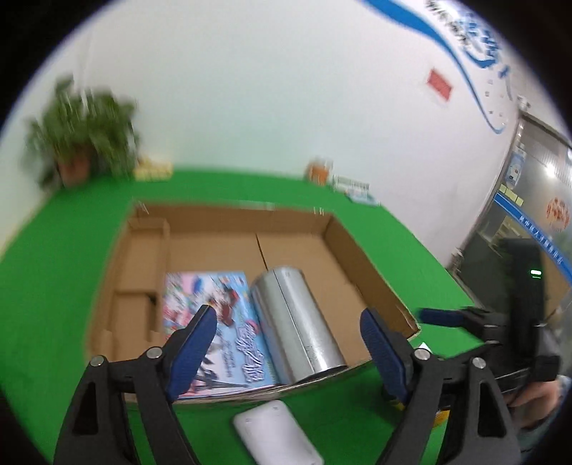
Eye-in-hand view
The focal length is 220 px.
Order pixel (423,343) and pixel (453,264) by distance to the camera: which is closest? Pixel (423,343)
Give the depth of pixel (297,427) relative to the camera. Approx. 7.0 inches
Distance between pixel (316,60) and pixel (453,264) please Approx. 88.8 inches
